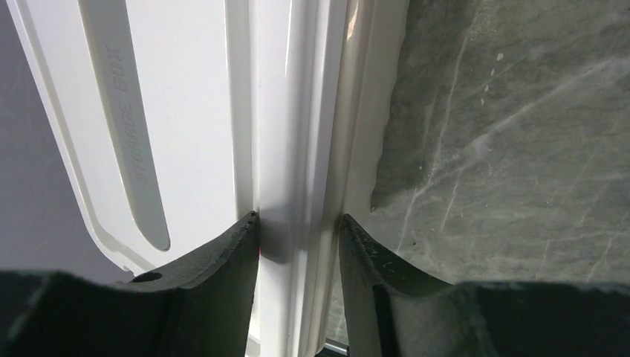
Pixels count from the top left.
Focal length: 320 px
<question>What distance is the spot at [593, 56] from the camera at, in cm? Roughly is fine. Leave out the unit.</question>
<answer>18</answer>
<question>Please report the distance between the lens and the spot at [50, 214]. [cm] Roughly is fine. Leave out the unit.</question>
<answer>36</answer>
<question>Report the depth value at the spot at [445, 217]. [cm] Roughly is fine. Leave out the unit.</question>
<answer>27</answer>
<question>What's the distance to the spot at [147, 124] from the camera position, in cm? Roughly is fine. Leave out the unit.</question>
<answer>17</answer>
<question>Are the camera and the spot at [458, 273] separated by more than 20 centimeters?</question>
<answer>Yes.</answer>
